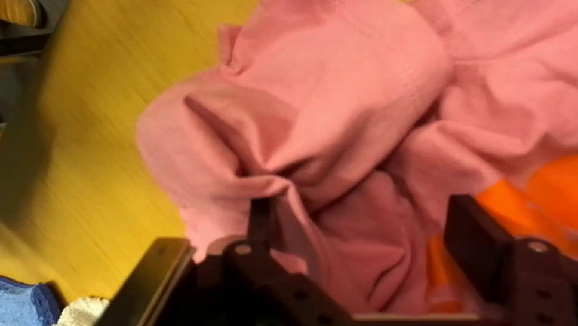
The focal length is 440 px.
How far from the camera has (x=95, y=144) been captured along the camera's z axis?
28.6cm

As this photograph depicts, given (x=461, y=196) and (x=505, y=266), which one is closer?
(x=505, y=266)

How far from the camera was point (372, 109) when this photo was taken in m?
0.170

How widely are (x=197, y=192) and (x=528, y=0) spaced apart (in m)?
0.141

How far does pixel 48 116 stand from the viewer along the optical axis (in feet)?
0.969

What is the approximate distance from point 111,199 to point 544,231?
256mm

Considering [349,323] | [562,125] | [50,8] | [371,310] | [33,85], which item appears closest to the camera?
[349,323]

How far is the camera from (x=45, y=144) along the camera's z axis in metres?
0.307

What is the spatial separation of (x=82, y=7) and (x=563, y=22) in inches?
9.33

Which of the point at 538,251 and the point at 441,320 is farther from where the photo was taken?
the point at 538,251

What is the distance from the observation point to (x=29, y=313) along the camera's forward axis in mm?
358

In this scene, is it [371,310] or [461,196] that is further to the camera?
[371,310]

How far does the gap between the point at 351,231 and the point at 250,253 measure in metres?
0.093

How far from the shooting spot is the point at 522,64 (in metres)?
0.165

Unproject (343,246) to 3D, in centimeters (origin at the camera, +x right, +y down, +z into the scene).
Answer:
(2.5, 3.8, 20.0)

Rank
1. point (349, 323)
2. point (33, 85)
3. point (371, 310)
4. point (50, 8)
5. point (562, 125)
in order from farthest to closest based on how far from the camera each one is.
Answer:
point (50, 8), point (33, 85), point (371, 310), point (562, 125), point (349, 323)

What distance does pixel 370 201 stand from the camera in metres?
0.193

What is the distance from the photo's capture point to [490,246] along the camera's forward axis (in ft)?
0.456

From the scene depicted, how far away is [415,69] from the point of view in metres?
0.168

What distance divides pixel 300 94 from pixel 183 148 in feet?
0.173

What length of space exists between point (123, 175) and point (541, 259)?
0.800 feet

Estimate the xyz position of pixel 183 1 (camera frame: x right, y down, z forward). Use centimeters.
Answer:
(-5.3, -8.2, 22.3)

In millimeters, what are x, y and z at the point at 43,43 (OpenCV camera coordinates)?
(-157, -76, 281)
